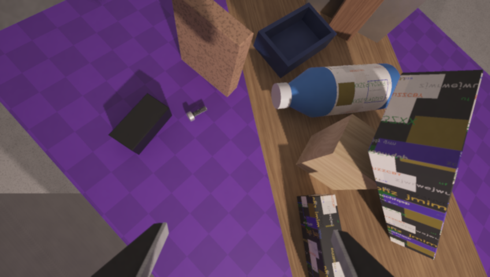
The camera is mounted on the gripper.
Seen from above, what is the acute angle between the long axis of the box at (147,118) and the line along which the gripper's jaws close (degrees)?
60 degrees
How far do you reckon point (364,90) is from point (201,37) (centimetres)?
19.1 centimetres
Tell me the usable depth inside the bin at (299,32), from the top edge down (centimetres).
2.3 centimetres
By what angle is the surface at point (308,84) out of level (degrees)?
30 degrees
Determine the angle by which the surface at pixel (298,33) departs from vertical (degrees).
90 degrees
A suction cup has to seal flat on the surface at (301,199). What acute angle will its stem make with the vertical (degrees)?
90 degrees
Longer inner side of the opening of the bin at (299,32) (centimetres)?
8.6 centimetres
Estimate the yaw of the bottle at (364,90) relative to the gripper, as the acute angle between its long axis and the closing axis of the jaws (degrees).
13 degrees
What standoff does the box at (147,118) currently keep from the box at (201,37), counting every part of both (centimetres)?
6.4 centimetres
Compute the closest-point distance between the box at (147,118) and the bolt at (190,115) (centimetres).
1.6 centimetres
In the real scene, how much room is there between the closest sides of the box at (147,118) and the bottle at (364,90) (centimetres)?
12.3 centimetres
